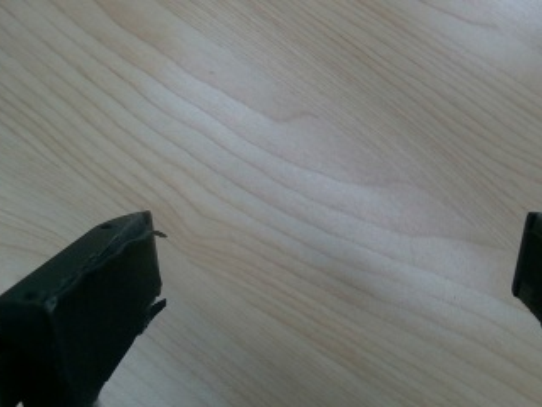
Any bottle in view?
No
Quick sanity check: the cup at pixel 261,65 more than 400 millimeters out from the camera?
I can't see the cup here.
